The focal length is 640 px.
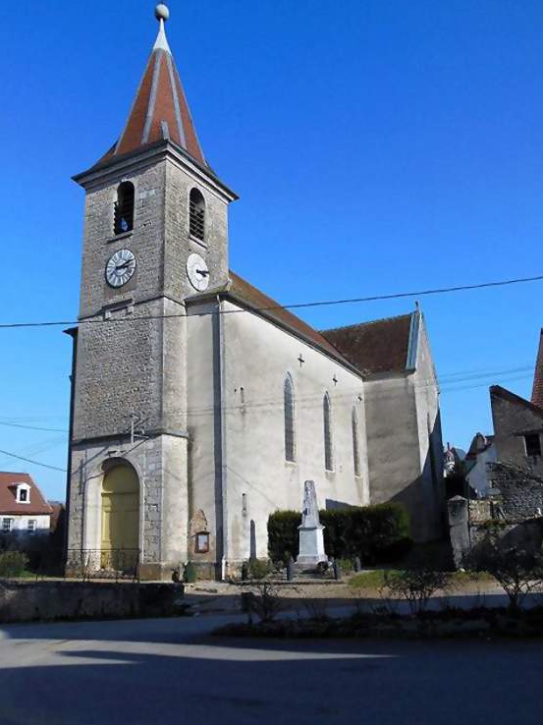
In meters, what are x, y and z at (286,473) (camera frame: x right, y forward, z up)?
(0.56, 24.55, -4.24)

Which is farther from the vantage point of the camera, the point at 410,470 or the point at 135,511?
the point at 410,470

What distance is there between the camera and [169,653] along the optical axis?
8653mm

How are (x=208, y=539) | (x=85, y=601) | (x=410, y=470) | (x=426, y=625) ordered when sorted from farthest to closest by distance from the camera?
(x=410, y=470) → (x=208, y=539) → (x=85, y=601) → (x=426, y=625)

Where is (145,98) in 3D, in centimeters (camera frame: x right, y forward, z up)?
(-523, 2703, 1096)

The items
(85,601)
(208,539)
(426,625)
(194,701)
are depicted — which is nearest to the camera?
(194,701)

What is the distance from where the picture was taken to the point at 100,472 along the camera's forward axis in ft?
72.9

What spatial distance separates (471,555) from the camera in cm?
1801

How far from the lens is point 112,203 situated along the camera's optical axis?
25.1 metres

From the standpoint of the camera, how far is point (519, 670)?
6.46m

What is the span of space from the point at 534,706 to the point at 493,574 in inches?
193

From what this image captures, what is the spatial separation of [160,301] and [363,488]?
15081 mm

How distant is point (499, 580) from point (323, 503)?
1732cm

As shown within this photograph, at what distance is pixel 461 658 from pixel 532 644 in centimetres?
113

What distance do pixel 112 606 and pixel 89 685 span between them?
6.79m

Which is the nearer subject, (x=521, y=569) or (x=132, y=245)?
(x=521, y=569)

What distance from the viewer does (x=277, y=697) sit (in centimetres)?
603

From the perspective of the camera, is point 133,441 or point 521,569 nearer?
point 521,569

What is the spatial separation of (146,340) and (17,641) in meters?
12.8

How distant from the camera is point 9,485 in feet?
125

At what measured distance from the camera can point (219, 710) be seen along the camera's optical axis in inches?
224

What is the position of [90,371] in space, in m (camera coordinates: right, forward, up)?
(-6.61, 23.53, -0.35)

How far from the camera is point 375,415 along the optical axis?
33.4 m
